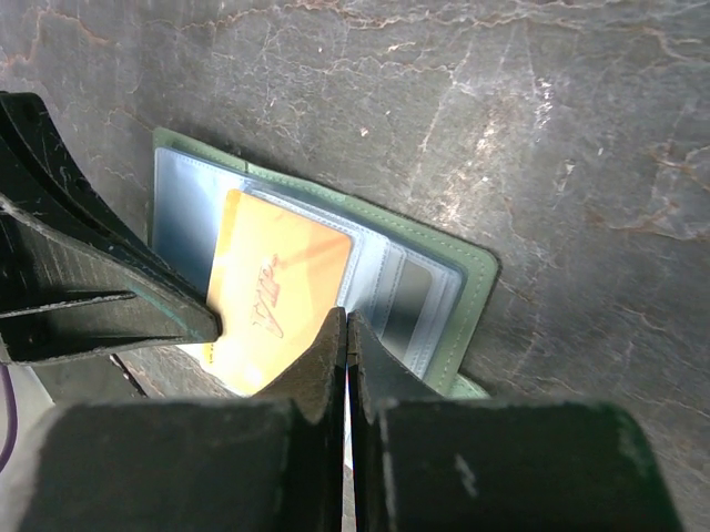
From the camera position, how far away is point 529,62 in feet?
0.38

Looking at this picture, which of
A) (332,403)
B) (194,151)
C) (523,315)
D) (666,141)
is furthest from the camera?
(194,151)

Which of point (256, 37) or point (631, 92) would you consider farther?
point (256, 37)

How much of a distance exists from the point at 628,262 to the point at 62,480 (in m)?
0.12

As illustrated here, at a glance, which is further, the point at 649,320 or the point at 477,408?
the point at 649,320

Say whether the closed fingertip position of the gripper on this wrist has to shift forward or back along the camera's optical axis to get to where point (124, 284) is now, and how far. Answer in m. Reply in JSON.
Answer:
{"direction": "forward", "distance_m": 0.020}

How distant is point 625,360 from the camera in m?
0.12

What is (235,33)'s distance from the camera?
0.565 ft

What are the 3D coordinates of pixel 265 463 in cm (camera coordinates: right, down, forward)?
(-0.6, 1.4, 3.1)

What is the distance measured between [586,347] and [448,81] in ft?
0.28

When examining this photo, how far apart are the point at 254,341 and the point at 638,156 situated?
143 mm

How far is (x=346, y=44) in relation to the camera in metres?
0.14

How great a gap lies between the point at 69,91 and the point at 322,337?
0.25 meters

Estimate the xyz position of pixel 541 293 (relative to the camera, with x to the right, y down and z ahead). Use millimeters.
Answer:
(54, 7, 125)

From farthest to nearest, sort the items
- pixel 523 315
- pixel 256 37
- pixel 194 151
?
pixel 194 151 → pixel 256 37 → pixel 523 315

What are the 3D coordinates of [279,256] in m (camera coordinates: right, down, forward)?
(-0.028, -0.004, 0.162)

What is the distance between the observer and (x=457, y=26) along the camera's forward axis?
123mm

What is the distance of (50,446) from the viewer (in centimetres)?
3.2

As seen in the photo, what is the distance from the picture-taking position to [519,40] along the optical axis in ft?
0.38

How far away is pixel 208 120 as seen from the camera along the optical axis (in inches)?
7.55

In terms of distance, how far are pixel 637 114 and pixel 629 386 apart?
70 mm

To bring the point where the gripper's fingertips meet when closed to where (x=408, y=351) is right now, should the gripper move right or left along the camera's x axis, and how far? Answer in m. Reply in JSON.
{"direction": "right", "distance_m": 0.021}

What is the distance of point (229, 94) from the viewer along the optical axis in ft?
0.59

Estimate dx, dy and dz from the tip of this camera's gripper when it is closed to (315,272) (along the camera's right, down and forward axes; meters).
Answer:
(-0.011, -0.016, 0.007)

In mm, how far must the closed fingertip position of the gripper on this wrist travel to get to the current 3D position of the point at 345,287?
11

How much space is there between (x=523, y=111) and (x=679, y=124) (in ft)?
0.12

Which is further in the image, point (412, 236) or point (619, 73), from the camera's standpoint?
point (412, 236)
